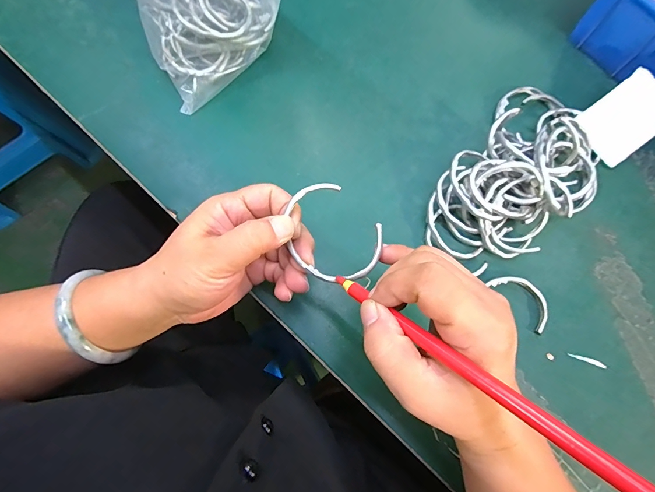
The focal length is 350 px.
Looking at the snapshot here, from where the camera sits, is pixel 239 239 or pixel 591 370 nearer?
pixel 239 239

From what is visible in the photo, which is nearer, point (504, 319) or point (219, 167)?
point (504, 319)

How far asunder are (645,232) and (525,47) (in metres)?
0.223

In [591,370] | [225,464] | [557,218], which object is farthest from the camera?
[557,218]

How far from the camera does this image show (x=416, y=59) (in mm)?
364

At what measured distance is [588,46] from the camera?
36.6 cm

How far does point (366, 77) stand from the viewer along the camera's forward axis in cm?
35.4

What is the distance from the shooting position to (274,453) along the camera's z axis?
21.6 cm

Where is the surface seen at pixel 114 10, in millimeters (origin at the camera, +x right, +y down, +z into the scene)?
(-224, -247, 365)

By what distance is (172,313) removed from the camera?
0.226 m

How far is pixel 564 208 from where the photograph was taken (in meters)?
0.283

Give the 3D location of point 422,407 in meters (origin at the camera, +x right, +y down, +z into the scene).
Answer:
(0.047, 0.079, 0.171)

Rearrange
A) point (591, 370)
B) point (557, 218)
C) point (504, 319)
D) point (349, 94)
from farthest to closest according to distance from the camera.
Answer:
point (349, 94), point (557, 218), point (591, 370), point (504, 319)

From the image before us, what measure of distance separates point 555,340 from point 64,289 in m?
0.366

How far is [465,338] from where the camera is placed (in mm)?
161

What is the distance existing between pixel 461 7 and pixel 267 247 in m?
0.368

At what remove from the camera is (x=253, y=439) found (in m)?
0.213

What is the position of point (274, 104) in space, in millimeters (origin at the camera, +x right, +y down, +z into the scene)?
(-51, -138, 339)

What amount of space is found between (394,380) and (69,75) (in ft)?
1.337

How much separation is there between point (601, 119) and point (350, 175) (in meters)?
0.243

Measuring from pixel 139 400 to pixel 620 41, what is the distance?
508 mm

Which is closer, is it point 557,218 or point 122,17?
point 557,218

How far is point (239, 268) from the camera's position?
0.702 ft
